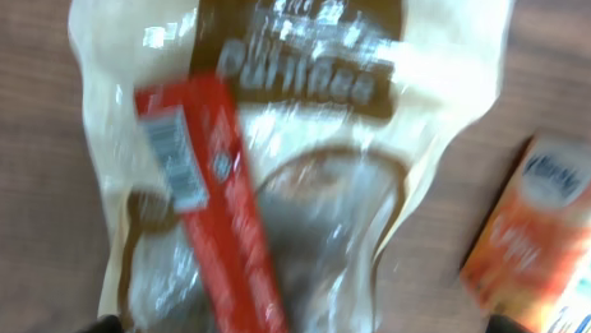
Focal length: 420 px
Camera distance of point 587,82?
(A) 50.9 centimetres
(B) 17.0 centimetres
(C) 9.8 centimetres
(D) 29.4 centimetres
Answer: (B) 17.0 centimetres
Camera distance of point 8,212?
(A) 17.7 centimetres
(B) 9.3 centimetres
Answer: (A) 17.7 centimetres
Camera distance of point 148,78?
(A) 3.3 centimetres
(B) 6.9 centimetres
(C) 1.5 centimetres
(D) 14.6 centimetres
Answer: (D) 14.6 centimetres
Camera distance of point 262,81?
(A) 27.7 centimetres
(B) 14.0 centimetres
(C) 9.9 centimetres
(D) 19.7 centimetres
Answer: (B) 14.0 centimetres
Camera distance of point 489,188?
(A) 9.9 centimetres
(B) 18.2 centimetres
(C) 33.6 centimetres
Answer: (B) 18.2 centimetres
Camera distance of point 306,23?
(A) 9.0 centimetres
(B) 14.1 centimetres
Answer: (B) 14.1 centimetres
